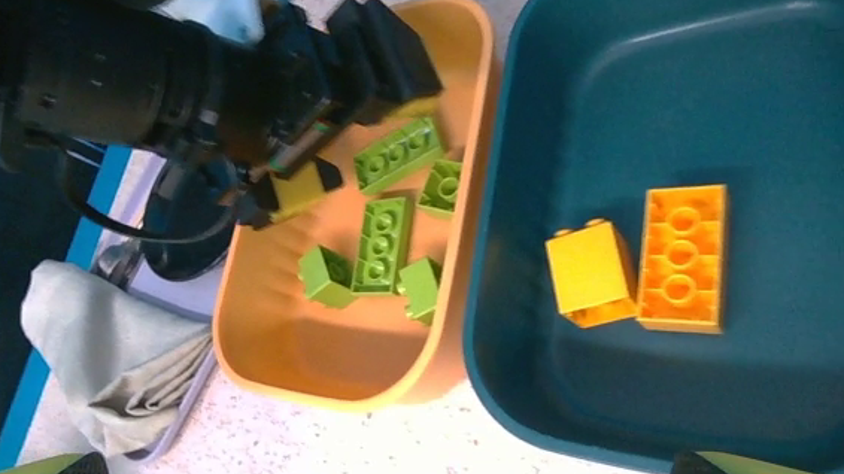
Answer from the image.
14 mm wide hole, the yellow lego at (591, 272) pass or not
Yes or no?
no

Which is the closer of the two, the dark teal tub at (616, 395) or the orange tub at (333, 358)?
It looks like the dark teal tub is nearer.

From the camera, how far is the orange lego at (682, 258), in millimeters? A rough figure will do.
It's 259 mm away.

